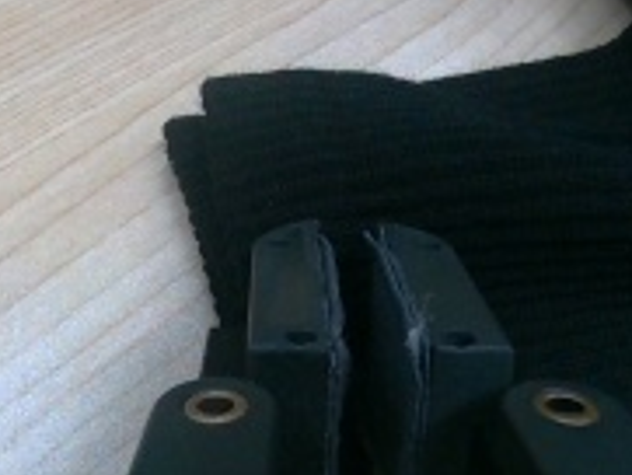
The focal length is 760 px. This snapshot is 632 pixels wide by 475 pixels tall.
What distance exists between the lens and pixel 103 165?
13.8cm

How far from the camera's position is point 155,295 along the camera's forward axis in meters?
0.125

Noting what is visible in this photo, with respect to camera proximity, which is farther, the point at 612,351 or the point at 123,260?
the point at 123,260

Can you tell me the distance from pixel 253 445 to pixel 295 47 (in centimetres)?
10.8

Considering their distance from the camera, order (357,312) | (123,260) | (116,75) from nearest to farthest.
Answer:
(357,312)
(123,260)
(116,75)

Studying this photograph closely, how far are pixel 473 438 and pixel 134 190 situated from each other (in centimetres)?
8.2

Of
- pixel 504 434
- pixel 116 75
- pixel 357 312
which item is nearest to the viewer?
pixel 504 434

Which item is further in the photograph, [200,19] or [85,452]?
[200,19]

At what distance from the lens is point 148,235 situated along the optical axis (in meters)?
0.131

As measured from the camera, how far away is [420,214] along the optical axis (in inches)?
4.63

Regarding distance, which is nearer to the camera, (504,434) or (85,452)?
(504,434)

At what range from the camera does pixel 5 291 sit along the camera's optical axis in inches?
4.86

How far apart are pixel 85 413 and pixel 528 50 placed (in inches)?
4.44

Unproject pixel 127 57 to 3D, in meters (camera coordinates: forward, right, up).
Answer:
(0.151, -0.038, 0.036)

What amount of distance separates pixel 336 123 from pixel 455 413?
2.43 inches

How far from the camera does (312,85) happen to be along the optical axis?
0.427 feet

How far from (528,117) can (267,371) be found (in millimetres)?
87

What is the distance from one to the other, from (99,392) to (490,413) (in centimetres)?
6.6

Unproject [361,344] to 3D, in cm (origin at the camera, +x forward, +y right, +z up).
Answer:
(10.1, 0.6, -1.4)

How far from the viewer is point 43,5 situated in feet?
0.515

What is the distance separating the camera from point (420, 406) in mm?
76

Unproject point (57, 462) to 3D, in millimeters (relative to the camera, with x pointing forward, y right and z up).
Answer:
(110, -39, -34)

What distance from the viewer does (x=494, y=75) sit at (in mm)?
149
